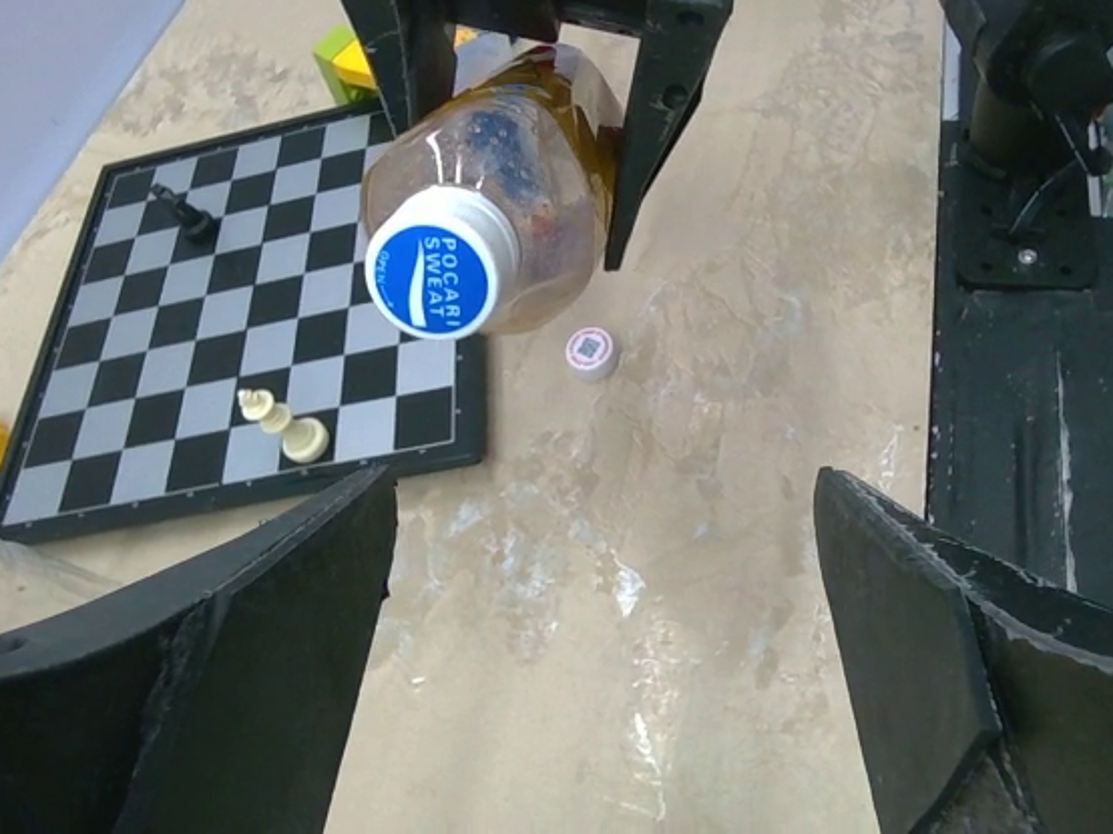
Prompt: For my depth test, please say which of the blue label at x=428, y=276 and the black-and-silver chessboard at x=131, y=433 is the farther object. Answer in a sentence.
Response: The farther one is the black-and-silver chessboard.

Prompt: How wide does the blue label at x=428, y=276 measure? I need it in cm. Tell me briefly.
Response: Looks like 2.4cm.

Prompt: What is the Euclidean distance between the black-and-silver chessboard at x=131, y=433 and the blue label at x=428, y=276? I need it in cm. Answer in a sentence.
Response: I get 41.8cm.

